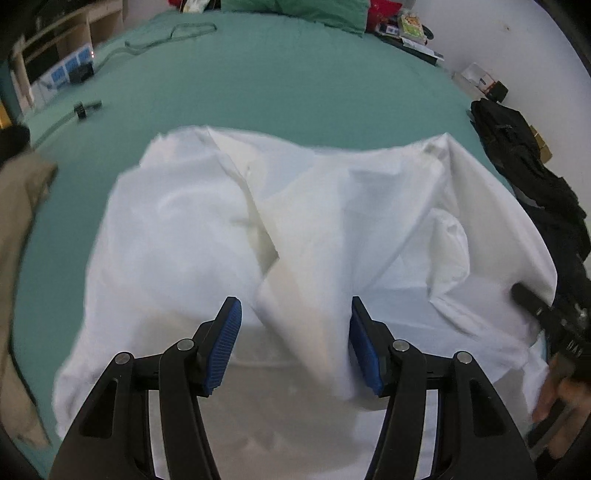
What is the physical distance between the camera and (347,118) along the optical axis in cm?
24.9

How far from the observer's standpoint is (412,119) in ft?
0.985

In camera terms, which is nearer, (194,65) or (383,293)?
(383,293)

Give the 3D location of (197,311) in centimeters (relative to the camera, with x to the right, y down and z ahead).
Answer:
(-5.6, 4.1, 12.3)

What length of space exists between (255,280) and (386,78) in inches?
19.60

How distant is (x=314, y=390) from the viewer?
123 mm

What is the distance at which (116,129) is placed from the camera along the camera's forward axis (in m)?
0.177

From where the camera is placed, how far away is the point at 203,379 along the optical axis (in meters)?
0.061

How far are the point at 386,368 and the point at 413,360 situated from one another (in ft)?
0.033

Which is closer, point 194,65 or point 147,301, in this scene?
point 147,301

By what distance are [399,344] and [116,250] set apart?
0.554ft

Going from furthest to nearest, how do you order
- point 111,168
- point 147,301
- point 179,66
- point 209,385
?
point 179,66, point 111,168, point 147,301, point 209,385

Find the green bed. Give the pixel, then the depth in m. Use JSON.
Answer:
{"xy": [277, 81], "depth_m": 0.261}

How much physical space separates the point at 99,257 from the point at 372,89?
436 mm

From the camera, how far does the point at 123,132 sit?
0.581 ft

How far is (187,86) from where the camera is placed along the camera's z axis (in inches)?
8.94

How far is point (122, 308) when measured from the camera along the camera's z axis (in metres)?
0.107

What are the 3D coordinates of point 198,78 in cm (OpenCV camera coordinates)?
(-13.4, -23.1, 24.0)
